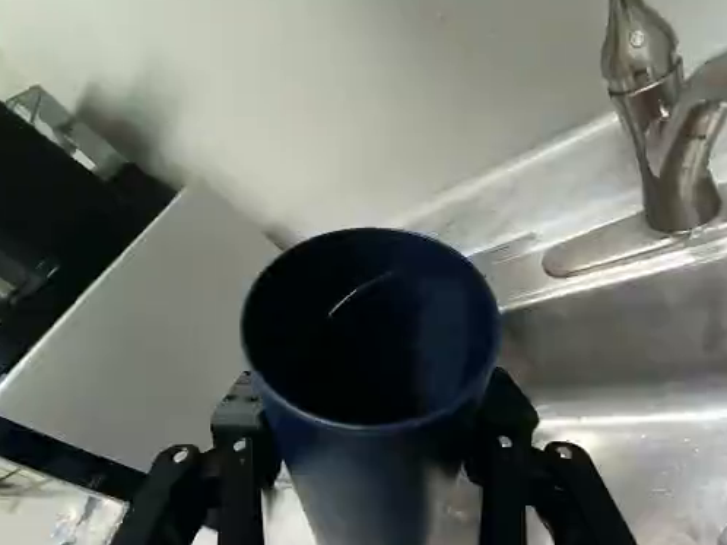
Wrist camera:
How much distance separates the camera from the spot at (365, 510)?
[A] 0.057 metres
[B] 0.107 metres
[B] 0.107 metres
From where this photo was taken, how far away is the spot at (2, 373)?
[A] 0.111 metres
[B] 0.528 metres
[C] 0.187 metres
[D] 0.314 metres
[D] 0.314 metres
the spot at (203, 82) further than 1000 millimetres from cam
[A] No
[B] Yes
[A] No
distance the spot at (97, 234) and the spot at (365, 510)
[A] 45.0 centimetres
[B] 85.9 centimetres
[A] 45.0 centimetres
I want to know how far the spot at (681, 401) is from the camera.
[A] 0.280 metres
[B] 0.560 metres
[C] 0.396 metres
[C] 0.396 metres
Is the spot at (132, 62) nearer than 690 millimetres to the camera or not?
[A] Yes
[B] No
[A] Yes
